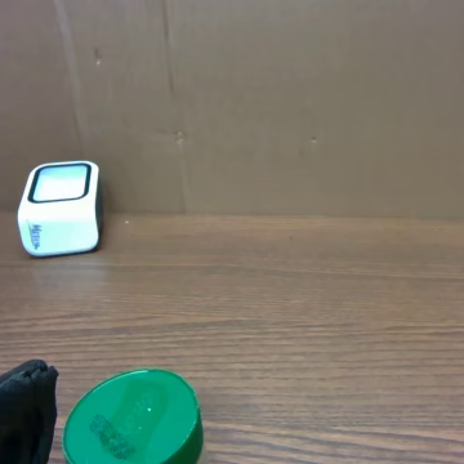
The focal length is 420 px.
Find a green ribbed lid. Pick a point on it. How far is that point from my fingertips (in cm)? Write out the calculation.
Where the fingertips would meet: at (271, 383), depth ≈ 9.5 cm
Green ribbed lid: at (134, 420), depth ≈ 20.7 cm
Forward = object depth - fingertip depth = 20.7 - 9.5 = 11.2 cm
Right of the fingertips ≈ -6.8 cm
Down from the fingertips ≈ 6.0 cm
Straight-line distance = √(forward² + right² + down²) = √(11.2² + (-6.8)² + 6.0²) = 14.4 cm
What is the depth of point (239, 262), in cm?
51.1
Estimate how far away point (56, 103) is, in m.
0.59
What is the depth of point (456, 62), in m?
0.52
